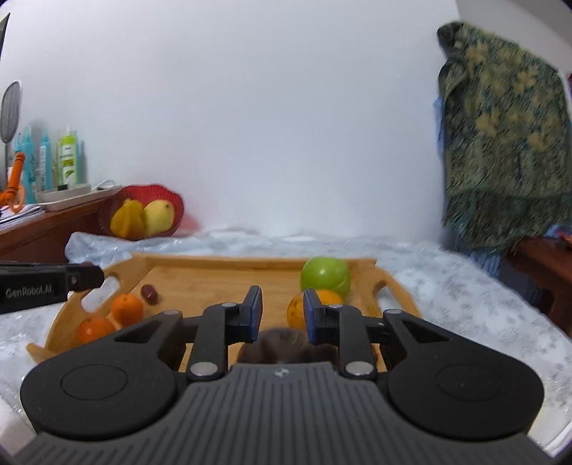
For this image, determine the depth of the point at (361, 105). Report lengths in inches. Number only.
24.6
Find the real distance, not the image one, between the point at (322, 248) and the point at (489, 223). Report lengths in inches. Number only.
17.6
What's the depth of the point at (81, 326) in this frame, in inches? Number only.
7.1
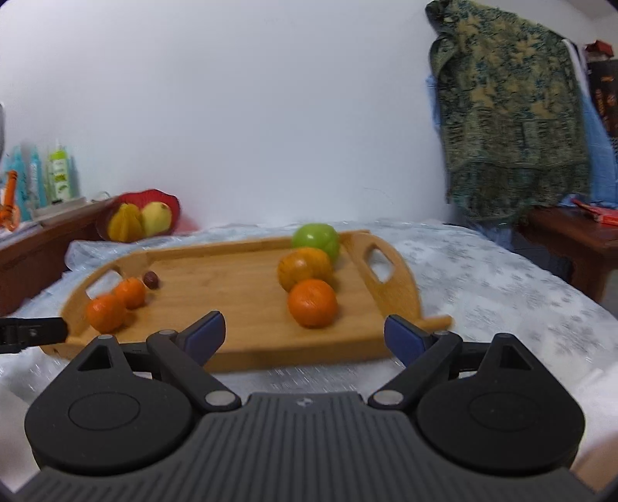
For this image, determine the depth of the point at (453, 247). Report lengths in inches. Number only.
16.3
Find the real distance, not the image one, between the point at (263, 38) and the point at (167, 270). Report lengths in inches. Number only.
25.0
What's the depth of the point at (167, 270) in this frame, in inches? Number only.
14.8
